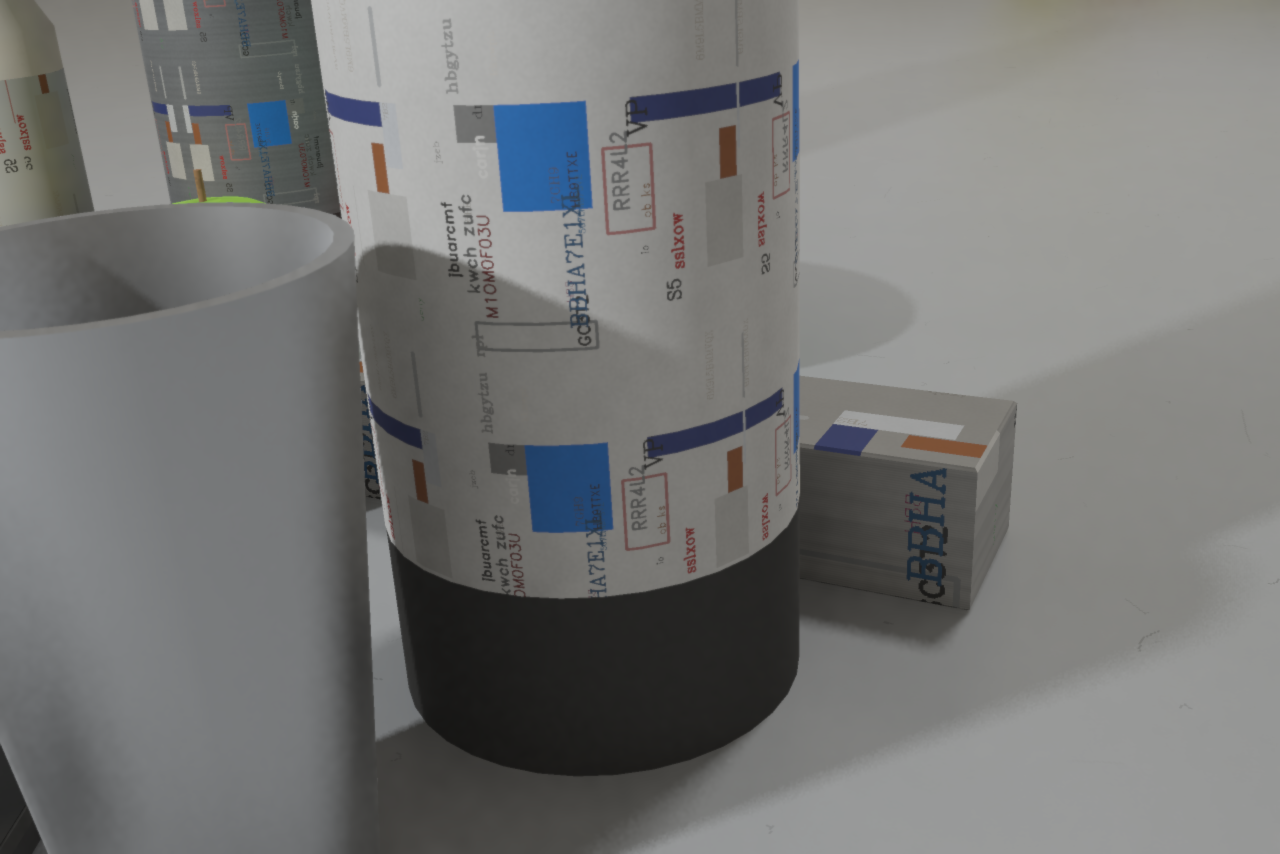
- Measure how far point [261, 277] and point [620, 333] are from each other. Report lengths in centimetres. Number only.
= 6.0
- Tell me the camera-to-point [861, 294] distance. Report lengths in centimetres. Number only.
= 53.2
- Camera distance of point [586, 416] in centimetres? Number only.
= 22.0
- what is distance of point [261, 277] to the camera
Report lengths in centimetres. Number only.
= 21.1
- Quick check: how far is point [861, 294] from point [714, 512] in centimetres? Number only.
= 31.4
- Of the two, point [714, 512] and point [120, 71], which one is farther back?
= point [120, 71]
